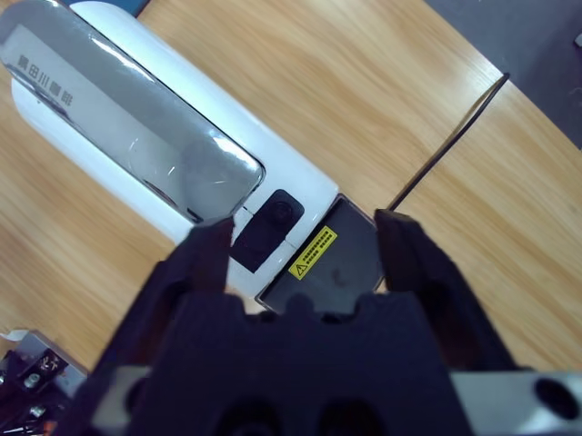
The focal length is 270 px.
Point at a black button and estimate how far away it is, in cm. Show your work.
Pixel: (271, 222)
Endpoints: (238, 262), (293, 198)
Apparent size = √((293 − 238)² + (262 − 198)²) = 84 px
True size ≈ 4.8 cm
Depth = focal length × true size / apparent size = 270 × 4.8 / 84 = 15.4 cm
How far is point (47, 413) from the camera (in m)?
0.34
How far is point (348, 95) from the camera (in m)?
0.37
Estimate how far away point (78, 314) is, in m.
0.36
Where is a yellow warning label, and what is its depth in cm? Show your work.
Pixel: (311, 253)
Endpoints: (293, 275), (332, 229)
Apparent size = √((332 − 293)² + (275 − 229)²) = 60 px
True size ≈ 4.5 cm
Depth = focal length × true size / apparent size = 270 × 4.5 / 60 = 20.2 cm
